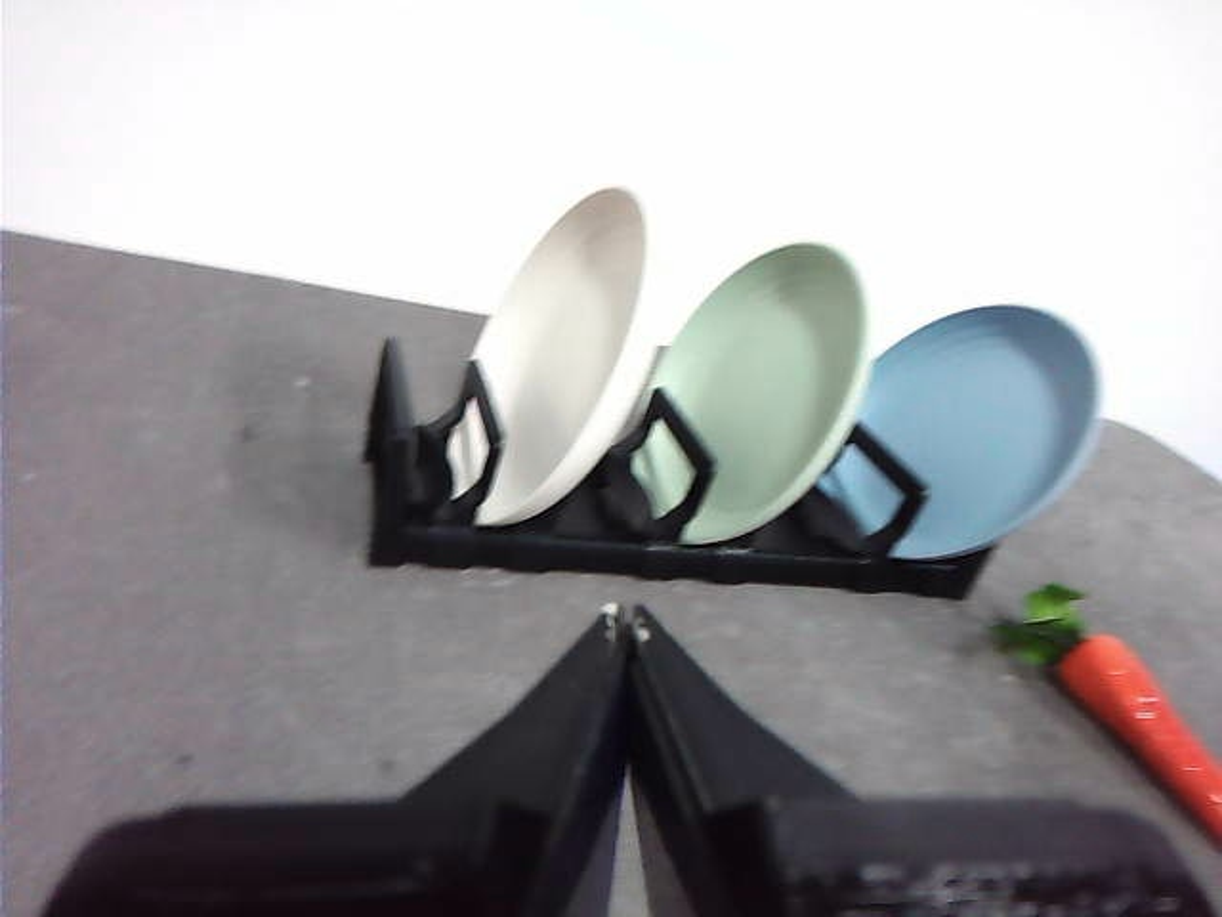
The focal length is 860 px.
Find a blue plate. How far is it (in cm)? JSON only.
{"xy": [993, 426], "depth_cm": 58.1}
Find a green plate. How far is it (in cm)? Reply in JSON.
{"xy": [762, 392], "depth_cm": 54.6}
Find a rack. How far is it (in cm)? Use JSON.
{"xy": [575, 551], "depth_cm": 49.0}
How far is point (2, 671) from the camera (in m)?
0.332
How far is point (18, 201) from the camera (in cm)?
65.5
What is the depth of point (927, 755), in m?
0.443
